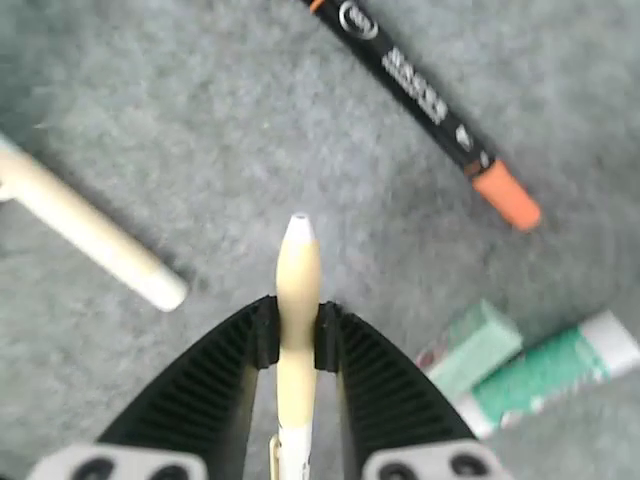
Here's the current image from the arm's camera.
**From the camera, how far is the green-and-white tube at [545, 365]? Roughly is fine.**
17 cm

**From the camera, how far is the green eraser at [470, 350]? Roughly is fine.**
17 cm

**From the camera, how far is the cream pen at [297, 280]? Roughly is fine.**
12 cm

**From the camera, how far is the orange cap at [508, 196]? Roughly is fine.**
15 cm

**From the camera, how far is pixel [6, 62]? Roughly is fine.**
14 cm

